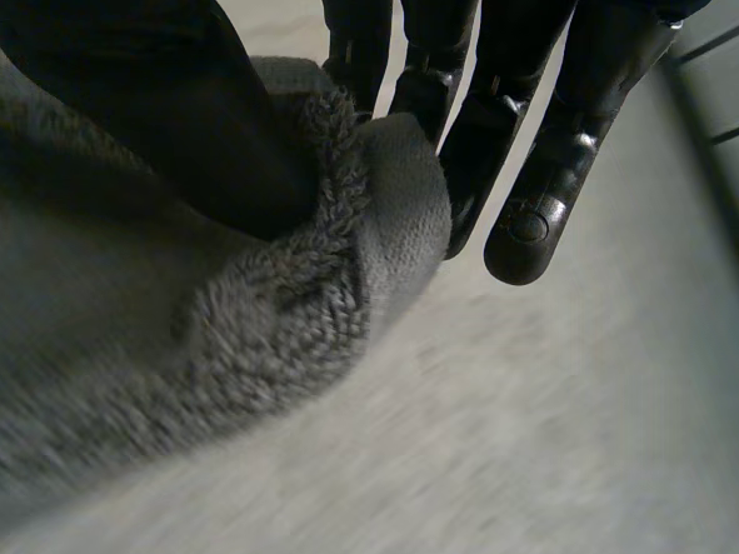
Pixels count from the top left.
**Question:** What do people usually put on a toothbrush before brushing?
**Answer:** Toothpaste

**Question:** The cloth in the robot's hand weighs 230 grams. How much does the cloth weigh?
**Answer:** 230 grams

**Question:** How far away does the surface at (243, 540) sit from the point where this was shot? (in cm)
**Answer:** 53.0 cm

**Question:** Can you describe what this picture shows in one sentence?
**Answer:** A shiny black robotic hand is holding the edge of a grey, fuzzy cloth above a pale, blurry surface.

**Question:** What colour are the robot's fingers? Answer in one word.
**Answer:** Black

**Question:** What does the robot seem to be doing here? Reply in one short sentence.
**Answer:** It seems to be gripping and handling a piece of fabric.

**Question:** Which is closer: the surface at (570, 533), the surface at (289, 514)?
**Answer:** the surface at (289, 514)

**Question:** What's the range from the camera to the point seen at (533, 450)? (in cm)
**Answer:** 83.9 cm

